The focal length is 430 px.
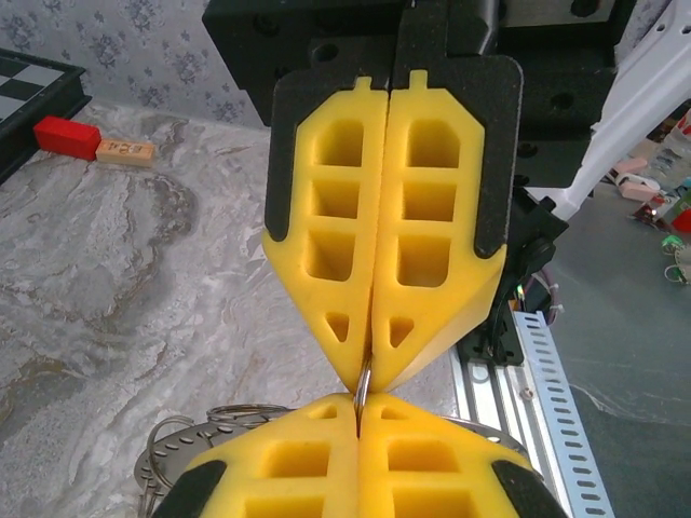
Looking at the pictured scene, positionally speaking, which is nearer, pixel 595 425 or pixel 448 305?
pixel 448 305

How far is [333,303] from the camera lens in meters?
0.088

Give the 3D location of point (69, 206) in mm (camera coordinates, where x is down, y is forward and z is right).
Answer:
(-57, 450, -301)

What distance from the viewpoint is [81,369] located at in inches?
13.47

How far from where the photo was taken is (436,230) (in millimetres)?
84

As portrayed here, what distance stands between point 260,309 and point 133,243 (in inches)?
6.00

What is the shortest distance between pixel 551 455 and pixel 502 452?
0.383m

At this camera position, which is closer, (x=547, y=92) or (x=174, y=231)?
(x=547, y=92)

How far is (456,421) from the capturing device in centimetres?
37.5

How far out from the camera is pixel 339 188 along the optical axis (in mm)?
90

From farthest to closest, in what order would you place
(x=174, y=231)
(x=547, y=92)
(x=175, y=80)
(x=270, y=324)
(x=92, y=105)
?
(x=175, y=80), (x=92, y=105), (x=174, y=231), (x=270, y=324), (x=547, y=92)

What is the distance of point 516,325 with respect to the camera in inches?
18.89

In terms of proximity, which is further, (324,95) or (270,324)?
(270,324)

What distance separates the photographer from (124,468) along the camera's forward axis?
303 millimetres

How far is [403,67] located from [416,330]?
0.178ft

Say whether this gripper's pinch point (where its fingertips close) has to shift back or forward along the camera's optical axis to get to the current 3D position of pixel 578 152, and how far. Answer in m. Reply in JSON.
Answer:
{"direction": "forward", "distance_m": 0.031}

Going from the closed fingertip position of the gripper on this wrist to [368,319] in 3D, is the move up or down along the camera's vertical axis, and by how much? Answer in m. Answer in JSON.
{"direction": "up", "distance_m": 0.023}

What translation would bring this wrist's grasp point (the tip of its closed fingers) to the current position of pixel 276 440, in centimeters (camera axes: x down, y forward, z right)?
(-0.5, -2.2, -1.4)

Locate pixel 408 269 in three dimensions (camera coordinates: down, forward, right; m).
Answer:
(0.002, 0.093, 0.013)

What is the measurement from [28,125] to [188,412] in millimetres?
387

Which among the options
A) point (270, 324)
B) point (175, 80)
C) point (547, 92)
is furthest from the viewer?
point (175, 80)

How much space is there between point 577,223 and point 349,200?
0.644 meters

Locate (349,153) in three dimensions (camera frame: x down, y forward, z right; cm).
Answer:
(-2.4, 9.5, 0.0)

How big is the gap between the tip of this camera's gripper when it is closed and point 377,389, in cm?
1.1

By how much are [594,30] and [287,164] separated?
81 millimetres

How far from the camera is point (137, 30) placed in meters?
0.594

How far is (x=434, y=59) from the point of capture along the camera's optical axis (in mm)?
86
